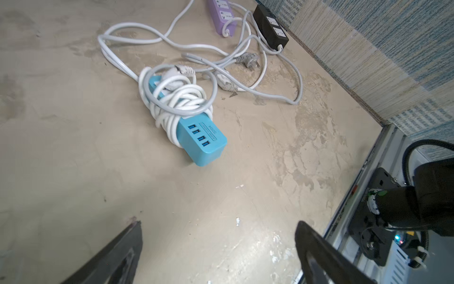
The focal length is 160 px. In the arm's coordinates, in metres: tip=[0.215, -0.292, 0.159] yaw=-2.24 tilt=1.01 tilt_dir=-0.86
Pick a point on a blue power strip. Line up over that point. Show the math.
Blue power strip: pixel (202, 140)
Spot straight below the gripper: (189, 231)
Error right in the image ≈ 0.000 m
Error up in the image ≈ 0.100 m
Image right, in the arm's axes = (cos(yaw), sin(yaw)) = (cos(-2.24), sin(-2.24)) = (-0.620, -0.784)
Image up, in the arm's axes = (-sin(yaw), cos(yaw)) = (0.784, -0.620)
Move = error right × image right + error up × image up = 0.000 × (-0.620, -0.784) + 0.100 × (0.784, -0.620) = (0.078, -0.062) m
Goal = tip + move = (0.215, -0.292) + (0.078, -0.062) = (0.293, -0.354) m
Length of the move = √(0.078² + (-0.062)²) = 0.100 m
Lined up before moving (within 0.02 m)? 0.100 ≥ 0.02, so no
